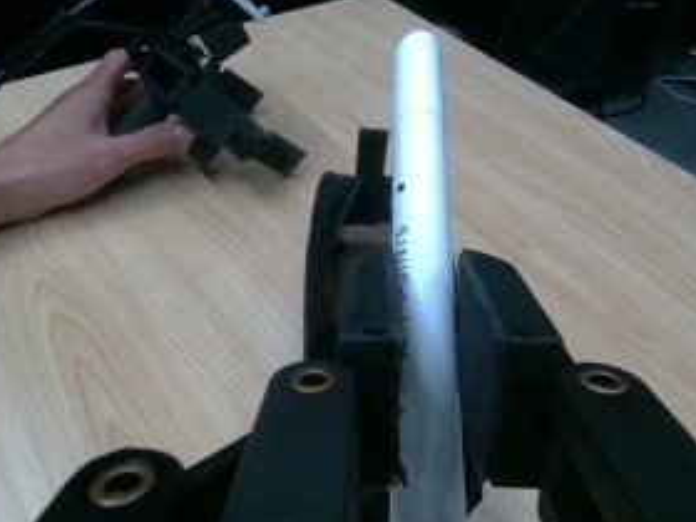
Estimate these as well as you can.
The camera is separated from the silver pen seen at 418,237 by 11 centimeters.
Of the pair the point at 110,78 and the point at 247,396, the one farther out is the point at 110,78.
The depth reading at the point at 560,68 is 155 centimeters.
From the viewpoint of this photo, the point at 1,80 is 35 centimeters away.
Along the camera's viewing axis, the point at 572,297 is 35 centimeters out.
